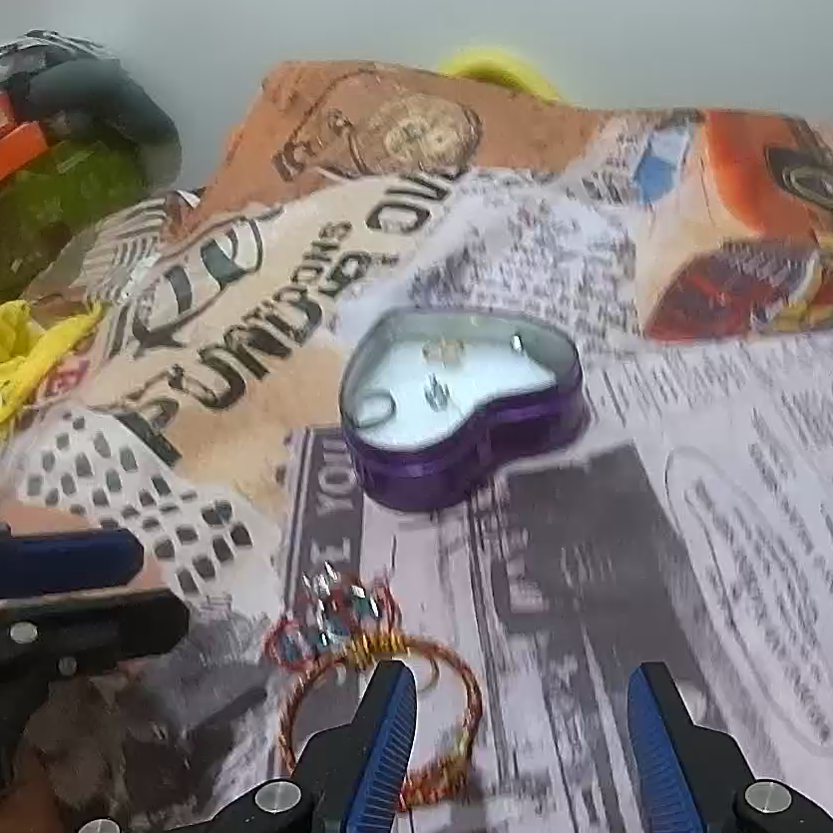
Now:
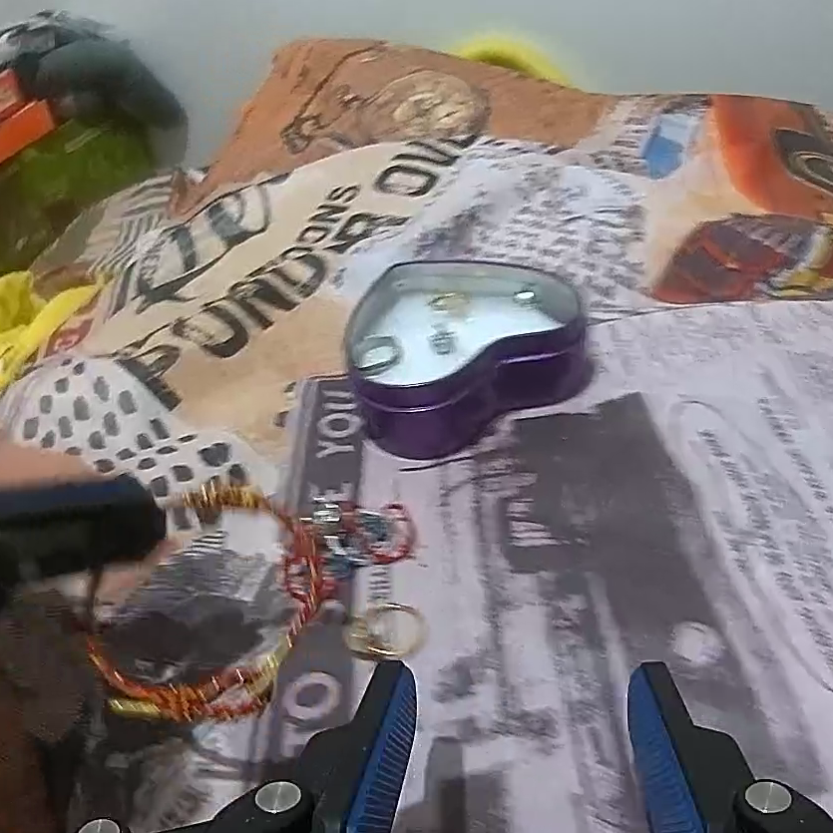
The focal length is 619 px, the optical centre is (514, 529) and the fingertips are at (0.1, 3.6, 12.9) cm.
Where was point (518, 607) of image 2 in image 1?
[515, 670]
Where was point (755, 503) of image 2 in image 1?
[746, 557]
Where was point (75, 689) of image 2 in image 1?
[97, 755]
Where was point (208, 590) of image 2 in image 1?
[218, 655]
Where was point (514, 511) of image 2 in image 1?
[509, 572]
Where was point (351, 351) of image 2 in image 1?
[347, 404]
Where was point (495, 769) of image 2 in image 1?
[493, 828]
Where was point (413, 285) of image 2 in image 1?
[407, 334]
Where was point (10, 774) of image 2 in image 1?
out of view
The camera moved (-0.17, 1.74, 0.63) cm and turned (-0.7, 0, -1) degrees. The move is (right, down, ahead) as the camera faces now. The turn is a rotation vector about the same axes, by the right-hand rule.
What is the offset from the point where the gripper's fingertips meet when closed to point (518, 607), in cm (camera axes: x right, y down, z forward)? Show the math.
In image 1: (515, 670)
Lens distortion: small
Without the rotation = (515, 670) rotated by (0.7, 0, 1) degrees = (513, 662)
Disparity in y = 662 − 607 = 55 px
Pixels from centre = 662 − 529 = 133 px
Depth = (focal length × move down − pixels from centre × move ahead) / disparity = (619 × 1.74 − 133 × 0.63) / 55 = (1077.06 − 83.79) / 55 = 993.27 / 55 = 18.1 cm
Right of the camera = (x − centre x) × depth / focal length = (518 − 514) × 18.1 / 619 = 0.1 cm
Down from the camera = (y − centre y) × depth / focal length = (607 − 529) × 18.1 / 619 = 2.3 cm
From the fingertips = (right, down, depth) − fingertips = (0.1, 2.3, 18.1) − (0.1, 3.6, 12.9) = (0.0, -1.3, 5.2) cm
Between the fingers? no
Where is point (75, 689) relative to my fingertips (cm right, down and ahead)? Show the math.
In image 1: (97, 755)
Lens distortion: too large to triangulate
Depth ≈ 13.9 cm
Right of the camera ≈ -12.5 cm
Down from the camera ≈ 4.6 cm
From the fingertips = (right, down, depth) − fingertips = (-12.5, 4.6, 13.9) − (0.1, 3.6, 12.9) = (-12.6, 1.0, 1.0) cm
Between the fingers? no
